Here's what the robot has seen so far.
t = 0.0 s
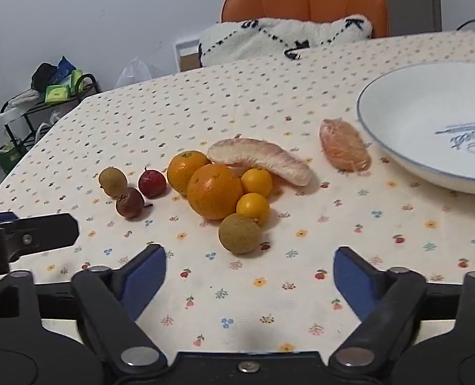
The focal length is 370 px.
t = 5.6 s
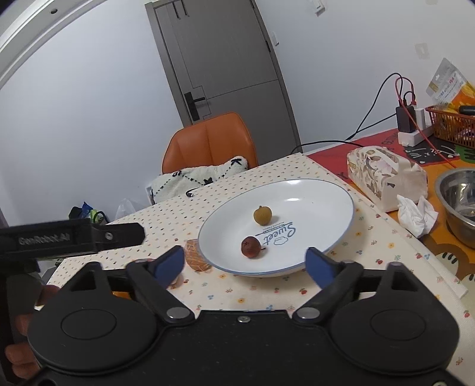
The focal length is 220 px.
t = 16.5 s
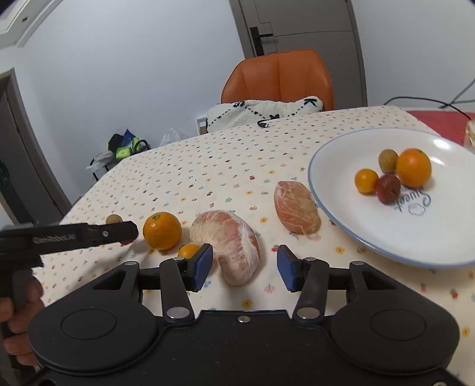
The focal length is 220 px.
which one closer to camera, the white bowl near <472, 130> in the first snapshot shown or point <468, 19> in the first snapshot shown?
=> white bowl near <472, 130> in the first snapshot shown
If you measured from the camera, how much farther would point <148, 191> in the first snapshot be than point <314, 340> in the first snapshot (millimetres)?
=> 133
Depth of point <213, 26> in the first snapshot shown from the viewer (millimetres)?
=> 932
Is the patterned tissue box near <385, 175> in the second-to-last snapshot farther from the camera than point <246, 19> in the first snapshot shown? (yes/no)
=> no
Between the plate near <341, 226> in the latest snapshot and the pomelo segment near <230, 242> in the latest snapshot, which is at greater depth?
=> pomelo segment
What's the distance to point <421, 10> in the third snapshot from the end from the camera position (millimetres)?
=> 1480
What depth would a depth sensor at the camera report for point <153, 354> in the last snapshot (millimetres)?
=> 39
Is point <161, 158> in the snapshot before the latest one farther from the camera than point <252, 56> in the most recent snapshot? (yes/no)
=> yes
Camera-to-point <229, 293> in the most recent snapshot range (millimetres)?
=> 151
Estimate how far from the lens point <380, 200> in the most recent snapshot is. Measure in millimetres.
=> 172
